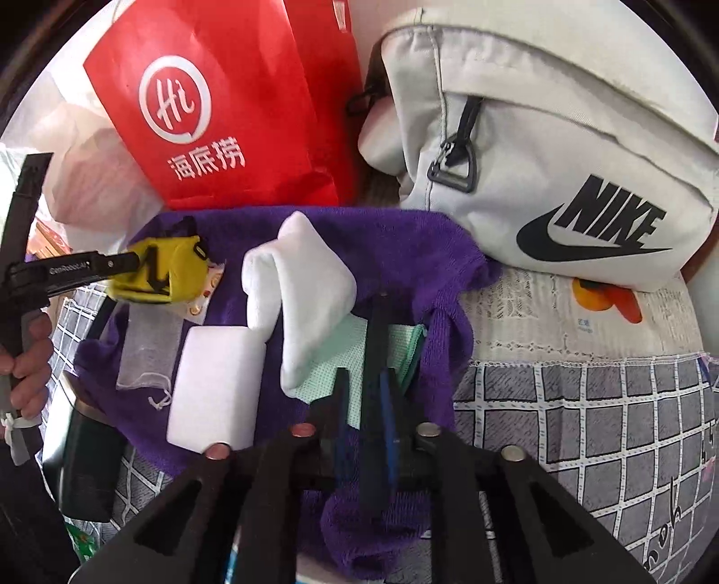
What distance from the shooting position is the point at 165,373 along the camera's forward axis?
175mm

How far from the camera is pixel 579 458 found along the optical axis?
0.375 feet

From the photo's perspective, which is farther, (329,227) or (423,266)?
(329,227)

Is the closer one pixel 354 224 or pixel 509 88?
pixel 509 88

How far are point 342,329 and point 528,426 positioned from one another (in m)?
0.13

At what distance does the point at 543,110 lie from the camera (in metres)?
0.10

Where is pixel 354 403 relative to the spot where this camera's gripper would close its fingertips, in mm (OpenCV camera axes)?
(-7, 16, 14)

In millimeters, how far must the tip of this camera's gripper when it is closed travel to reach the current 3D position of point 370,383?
14

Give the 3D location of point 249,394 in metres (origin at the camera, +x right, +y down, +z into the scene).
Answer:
(-0.067, 0.051, 0.143)

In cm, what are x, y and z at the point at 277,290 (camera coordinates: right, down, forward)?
(-5.3, -0.9, 16.1)

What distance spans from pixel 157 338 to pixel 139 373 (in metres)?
0.04

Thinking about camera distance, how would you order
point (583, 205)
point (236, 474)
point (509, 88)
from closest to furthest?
point (236, 474), point (509, 88), point (583, 205)

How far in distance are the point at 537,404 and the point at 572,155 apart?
0.15 m

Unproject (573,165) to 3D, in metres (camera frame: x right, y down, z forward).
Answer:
(0.121, -0.081, 0.111)

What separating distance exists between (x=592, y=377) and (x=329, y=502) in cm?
18.6

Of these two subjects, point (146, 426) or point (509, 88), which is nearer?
point (509, 88)

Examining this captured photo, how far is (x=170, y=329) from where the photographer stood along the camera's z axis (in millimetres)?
197

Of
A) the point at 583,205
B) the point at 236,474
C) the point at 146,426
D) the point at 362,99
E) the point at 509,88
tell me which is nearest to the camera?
the point at 236,474

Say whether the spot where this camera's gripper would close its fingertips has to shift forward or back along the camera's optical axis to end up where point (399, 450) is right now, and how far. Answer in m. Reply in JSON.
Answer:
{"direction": "back", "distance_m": 0.059}

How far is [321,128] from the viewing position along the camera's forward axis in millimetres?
160

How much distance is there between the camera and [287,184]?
19.8cm

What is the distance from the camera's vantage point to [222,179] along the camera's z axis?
0.662 feet

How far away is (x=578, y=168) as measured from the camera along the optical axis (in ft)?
0.36

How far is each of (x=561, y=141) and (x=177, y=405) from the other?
27.7 cm

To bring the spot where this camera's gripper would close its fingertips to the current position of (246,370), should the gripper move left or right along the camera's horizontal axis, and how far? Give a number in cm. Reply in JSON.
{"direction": "left", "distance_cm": 7.0}

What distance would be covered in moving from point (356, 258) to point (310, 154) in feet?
0.28

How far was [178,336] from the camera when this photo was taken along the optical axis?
0.635ft
